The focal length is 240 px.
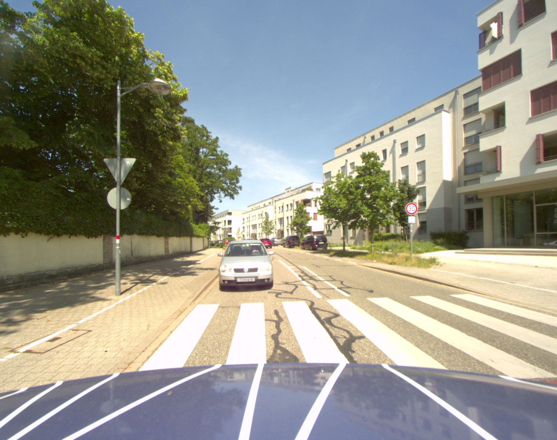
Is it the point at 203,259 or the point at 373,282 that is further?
the point at 203,259

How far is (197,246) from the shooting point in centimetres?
2384

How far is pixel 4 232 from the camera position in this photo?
5.92m

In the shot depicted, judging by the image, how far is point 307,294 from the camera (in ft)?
22.3

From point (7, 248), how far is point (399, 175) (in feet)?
109

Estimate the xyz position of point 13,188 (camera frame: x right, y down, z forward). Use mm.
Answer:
(-7439, -873, 6329)

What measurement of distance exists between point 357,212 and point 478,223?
17.6 m

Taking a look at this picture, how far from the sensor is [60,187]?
779 centimetres

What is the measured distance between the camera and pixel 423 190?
28198mm

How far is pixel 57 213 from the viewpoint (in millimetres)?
7477

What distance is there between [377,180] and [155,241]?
547 inches

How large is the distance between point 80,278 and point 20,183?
369 cm

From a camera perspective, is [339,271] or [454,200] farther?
[454,200]

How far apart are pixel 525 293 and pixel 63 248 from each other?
1395 cm

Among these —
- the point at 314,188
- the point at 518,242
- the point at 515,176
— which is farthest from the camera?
the point at 314,188

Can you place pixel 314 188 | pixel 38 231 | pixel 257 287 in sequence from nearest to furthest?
pixel 257 287 → pixel 38 231 → pixel 314 188

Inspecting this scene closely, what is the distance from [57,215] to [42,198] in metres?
0.67

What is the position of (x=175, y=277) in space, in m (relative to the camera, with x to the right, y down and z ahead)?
(-4.10, 2.28, 9.07)

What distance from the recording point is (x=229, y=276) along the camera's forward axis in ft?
21.6

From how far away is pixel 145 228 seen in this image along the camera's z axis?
12.8 metres

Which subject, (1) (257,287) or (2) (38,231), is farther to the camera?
(2) (38,231)

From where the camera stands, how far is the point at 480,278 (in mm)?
8376

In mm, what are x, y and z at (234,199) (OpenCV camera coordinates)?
(-6367, -2792, 33857)
